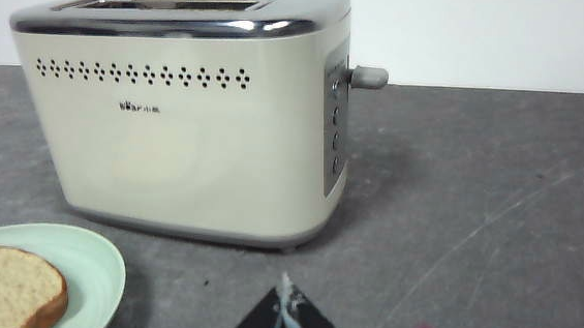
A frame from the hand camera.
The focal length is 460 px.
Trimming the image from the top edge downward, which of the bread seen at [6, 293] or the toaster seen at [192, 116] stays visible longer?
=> The bread.
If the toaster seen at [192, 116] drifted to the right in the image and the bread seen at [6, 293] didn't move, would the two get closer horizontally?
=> No.
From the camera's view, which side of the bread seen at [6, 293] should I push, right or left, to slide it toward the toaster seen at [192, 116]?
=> Left.
